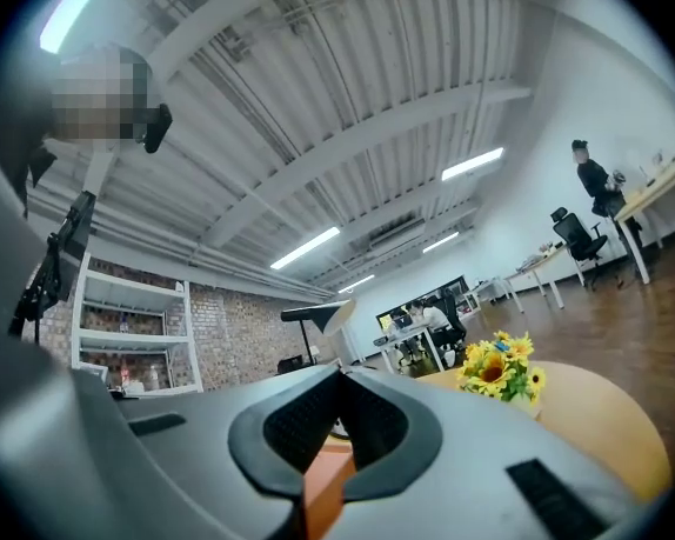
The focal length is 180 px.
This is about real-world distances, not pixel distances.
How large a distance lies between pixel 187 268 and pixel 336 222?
249.8 centimetres

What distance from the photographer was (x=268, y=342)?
2775mm

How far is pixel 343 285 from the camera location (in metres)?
5.147

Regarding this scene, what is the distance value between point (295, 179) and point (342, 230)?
1625mm

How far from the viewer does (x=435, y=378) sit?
56.6cm

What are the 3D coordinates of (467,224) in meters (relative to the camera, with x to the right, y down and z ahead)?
(3.824, -1.380, 4.422)

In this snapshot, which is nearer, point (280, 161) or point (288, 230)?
point (280, 161)

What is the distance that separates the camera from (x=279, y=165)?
180.1 cm

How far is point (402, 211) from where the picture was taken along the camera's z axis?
119.84 inches

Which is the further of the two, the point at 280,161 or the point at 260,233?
the point at 260,233

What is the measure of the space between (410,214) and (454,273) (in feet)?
7.580

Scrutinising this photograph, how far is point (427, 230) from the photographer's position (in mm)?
4151

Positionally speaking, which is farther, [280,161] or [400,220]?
[400,220]

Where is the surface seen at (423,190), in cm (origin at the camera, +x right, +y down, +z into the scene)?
(157.4, -147.5, 288.4)

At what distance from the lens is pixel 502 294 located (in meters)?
3.748

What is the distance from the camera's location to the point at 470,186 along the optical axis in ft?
10.905

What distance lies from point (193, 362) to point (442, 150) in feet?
13.454

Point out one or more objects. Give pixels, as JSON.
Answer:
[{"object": "box", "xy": [325, 492]}]
